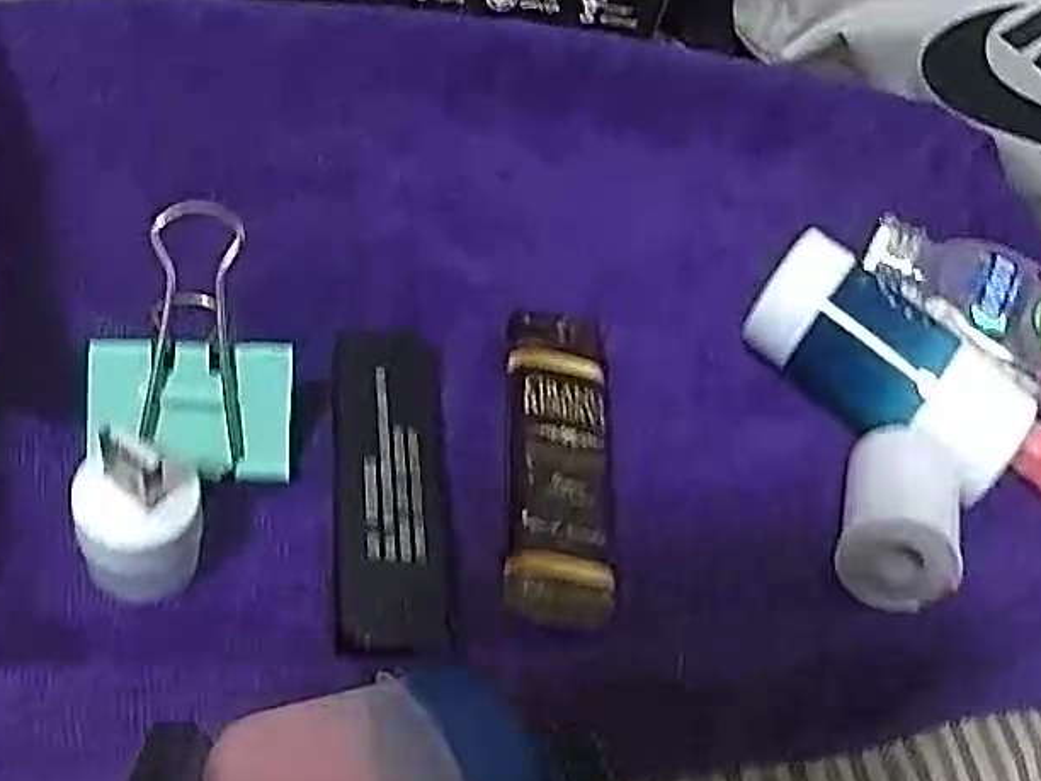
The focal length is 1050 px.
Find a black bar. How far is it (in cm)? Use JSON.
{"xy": [392, 497], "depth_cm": 20.2}
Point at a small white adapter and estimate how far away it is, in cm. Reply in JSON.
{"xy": [136, 523], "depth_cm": 17.5}
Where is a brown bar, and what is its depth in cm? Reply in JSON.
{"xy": [562, 489], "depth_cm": 21.1}
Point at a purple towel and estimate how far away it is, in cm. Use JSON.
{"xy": [558, 157], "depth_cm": 29.8}
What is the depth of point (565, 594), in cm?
19.8
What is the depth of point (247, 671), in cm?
15.2
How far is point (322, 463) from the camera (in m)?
0.216
